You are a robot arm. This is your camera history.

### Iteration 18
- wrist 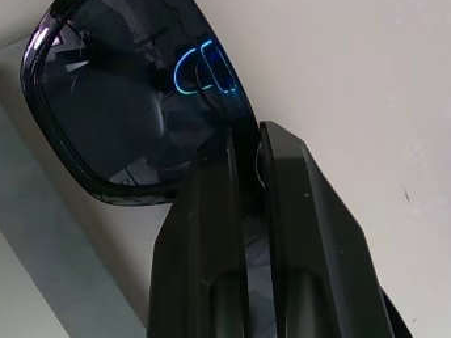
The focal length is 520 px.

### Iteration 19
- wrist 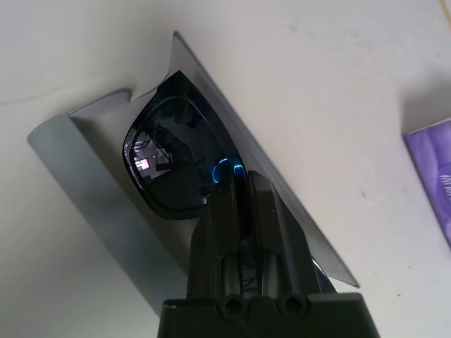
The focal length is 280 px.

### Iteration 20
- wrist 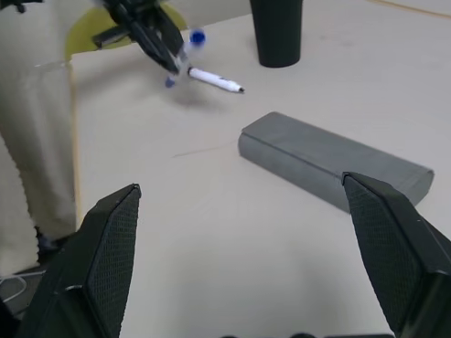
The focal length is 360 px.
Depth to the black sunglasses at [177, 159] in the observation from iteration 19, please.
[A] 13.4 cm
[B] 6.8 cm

[A]


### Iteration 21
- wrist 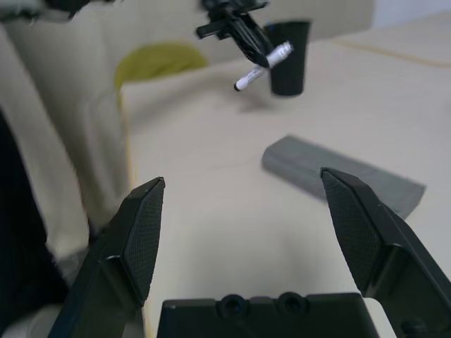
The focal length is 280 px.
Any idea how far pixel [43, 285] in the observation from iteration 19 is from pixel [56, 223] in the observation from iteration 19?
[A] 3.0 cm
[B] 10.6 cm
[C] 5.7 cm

[A]

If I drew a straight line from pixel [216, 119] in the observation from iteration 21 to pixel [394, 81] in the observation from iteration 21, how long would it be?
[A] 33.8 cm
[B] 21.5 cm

[A]

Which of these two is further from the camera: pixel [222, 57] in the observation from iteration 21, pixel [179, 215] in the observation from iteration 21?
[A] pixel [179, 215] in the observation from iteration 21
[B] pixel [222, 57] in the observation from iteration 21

[B]

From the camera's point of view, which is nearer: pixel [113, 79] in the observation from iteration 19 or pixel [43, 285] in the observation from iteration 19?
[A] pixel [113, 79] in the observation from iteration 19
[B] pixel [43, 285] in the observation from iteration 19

[B]

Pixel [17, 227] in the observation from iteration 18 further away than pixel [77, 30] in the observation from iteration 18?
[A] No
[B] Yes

[B]

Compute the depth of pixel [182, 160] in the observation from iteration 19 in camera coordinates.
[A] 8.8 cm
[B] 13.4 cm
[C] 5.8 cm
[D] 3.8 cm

[B]

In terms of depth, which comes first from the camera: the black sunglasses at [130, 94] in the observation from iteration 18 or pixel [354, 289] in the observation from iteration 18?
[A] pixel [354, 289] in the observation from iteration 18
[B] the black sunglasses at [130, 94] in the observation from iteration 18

[A]

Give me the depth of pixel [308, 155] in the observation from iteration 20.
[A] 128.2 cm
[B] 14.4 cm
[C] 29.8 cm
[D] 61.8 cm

[C]

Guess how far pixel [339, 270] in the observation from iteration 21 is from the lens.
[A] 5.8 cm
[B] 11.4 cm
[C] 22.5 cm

[C]

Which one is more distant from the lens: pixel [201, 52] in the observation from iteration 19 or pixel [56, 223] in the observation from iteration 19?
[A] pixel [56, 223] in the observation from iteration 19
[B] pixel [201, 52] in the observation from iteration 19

[B]

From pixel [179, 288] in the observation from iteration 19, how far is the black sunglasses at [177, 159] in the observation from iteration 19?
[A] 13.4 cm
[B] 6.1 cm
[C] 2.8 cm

[B]

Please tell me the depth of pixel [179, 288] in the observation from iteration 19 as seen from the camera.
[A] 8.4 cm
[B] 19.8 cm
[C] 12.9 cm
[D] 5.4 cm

[C]

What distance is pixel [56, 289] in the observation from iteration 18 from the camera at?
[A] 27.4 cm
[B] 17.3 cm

[B]

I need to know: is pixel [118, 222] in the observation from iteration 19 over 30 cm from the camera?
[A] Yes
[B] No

[B]

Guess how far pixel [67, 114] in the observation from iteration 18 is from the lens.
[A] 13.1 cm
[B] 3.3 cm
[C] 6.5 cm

[A]

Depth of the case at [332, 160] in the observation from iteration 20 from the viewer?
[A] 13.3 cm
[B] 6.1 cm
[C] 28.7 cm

[C]

